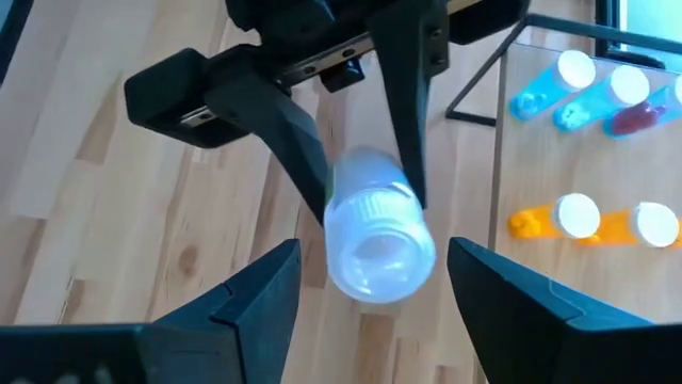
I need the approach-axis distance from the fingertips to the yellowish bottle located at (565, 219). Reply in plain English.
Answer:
About 88 mm along the axis.
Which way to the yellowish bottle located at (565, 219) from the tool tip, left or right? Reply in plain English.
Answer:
For the yellowish bottle located at (565, 219), it's right.
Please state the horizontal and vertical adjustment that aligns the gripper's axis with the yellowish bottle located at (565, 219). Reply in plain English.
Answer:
Move 118 mm to the right and 30 mm down.
